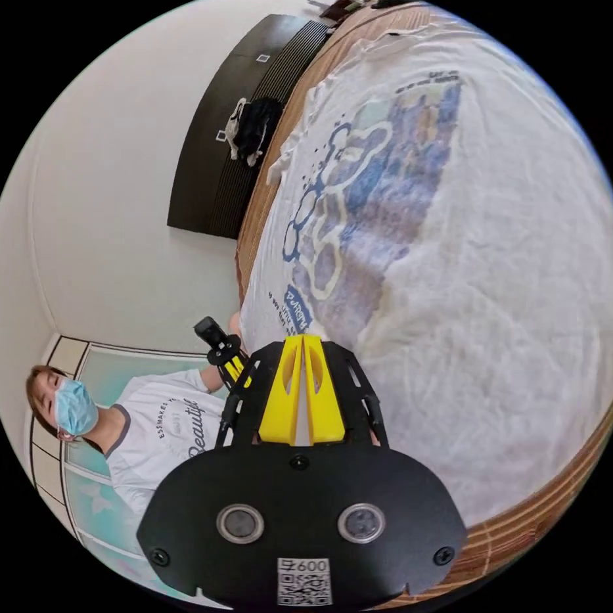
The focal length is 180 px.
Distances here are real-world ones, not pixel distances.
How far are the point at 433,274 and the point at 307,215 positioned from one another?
208 mm

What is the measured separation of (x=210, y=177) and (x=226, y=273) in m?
0.864

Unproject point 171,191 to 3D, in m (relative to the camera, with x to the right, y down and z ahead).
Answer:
(-1.017, -0.887, 1.022)

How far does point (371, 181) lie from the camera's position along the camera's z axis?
0.461 feet

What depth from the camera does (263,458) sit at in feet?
0.137

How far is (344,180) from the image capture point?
0.177m

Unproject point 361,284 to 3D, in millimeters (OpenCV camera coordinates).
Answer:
(45, -19, 149)

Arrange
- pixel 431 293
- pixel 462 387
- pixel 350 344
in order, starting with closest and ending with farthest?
pixel 462 387 → pixel 431 293 → pixel 350 344

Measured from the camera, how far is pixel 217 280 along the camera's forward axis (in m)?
1.649

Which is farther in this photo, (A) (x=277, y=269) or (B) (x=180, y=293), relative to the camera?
(B) (x=180, y=293)

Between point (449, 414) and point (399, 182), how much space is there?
0.523 ft

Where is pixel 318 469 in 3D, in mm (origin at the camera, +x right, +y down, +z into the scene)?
(3, 45, 39)

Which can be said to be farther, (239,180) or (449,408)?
(239,180)

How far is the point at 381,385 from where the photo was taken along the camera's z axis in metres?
0.118

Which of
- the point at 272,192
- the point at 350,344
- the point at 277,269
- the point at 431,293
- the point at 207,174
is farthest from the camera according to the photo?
the point at 207,174

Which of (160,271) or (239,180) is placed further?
(160,271)

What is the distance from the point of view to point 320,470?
39mm

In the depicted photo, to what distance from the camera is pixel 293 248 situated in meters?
0.286

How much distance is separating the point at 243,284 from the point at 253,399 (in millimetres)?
660

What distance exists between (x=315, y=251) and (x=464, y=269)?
17.2 centimetres

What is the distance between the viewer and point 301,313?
242 millimetres

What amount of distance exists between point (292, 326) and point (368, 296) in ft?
0.481

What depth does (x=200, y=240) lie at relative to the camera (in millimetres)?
1353
